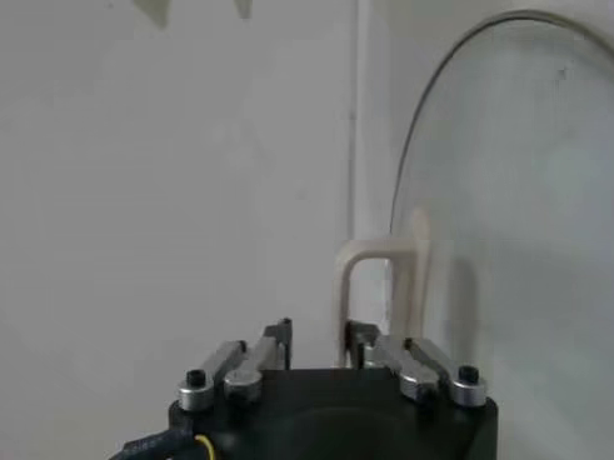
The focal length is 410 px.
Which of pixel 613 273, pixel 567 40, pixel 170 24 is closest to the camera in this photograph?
pixel 613 273

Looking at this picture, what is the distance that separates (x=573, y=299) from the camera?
0.147 meters

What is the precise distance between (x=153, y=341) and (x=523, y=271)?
0.540 m

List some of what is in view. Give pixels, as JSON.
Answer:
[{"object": "whitish rectangular handle", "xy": [384, 291]}]

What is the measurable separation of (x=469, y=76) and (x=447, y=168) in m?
0.054

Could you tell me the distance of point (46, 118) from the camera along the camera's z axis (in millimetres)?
532

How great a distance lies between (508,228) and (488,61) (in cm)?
8.3

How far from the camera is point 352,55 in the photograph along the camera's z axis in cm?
54.2

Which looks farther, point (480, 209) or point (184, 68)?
point (184, 68)

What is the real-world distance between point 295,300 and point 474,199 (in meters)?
0.404

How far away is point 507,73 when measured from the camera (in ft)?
0.616

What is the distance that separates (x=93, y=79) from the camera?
529 millimetres

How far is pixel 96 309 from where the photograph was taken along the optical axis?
1.895 ft

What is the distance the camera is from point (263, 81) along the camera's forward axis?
1.784 feet

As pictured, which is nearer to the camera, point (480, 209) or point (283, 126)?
point (480, 209)

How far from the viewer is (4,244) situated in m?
0.555

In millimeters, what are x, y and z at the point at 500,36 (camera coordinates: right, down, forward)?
(91, -90, 193)

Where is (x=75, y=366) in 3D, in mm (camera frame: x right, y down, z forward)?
(-340, 201, 589)
